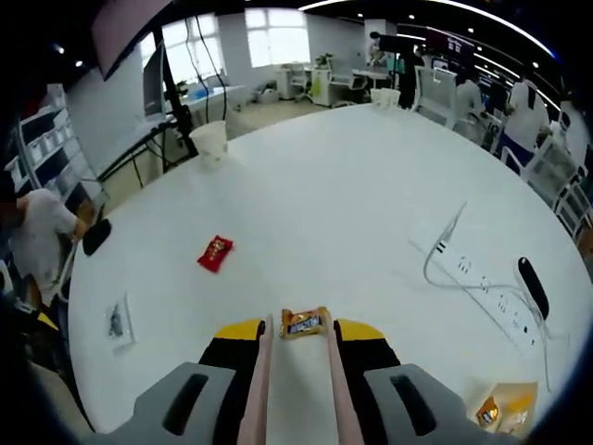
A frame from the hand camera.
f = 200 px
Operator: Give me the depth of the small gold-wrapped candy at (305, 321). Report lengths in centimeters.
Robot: 15.6 cm
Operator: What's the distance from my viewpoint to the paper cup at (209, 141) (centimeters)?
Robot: 30.2 cm
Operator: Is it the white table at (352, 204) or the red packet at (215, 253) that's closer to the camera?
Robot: the red packet
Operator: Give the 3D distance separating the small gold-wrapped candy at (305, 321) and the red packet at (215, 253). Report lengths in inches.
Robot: 4.8 in
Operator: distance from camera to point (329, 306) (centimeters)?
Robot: 17.1 cm
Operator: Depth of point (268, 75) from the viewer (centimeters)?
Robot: 361.4 cm
